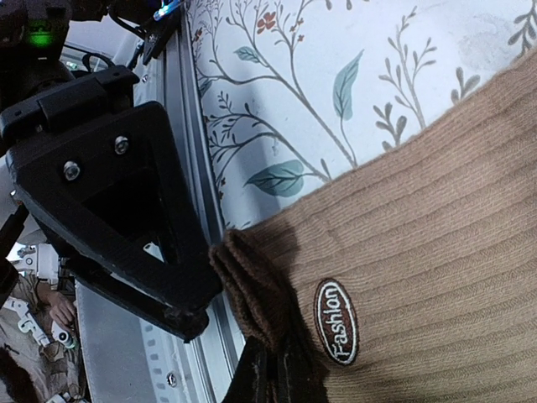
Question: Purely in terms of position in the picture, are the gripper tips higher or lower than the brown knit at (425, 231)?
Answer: lower

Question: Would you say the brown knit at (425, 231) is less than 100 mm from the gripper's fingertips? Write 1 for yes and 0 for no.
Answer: 1

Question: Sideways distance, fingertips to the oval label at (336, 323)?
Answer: 2 cm to the right

